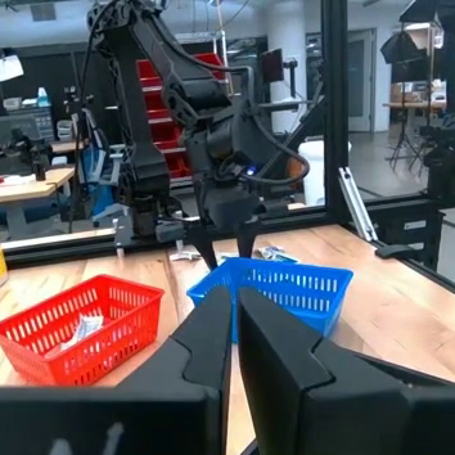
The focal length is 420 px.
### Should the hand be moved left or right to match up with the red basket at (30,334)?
left

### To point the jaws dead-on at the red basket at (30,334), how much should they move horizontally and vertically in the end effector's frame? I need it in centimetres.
left by 19.1 cm, down by 19.8 cm

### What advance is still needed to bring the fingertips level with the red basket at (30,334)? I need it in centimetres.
about 28.6 cm

